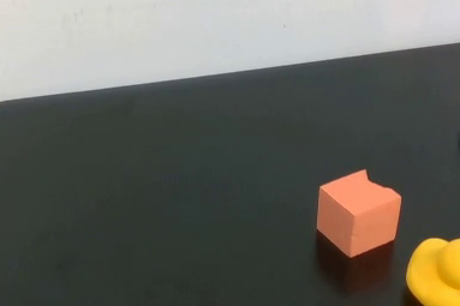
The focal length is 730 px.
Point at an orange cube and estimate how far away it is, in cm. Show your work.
Pixel: (358, 211)
Opposite edges: (317, 229), (399, 196)
Apparent size = sqrt((399 - 317)**2 + (229 - 196)**2) = 88 px
Actual size ~ 6.0 cm
Depth = focal length * actual size / apparent size = 730 * 6.0 / 88 = 49.8 cm
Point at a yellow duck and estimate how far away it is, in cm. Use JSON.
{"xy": [448, 276], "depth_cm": 43.7}
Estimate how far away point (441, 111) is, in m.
0.629
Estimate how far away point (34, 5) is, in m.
0.666
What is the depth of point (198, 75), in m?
0.726
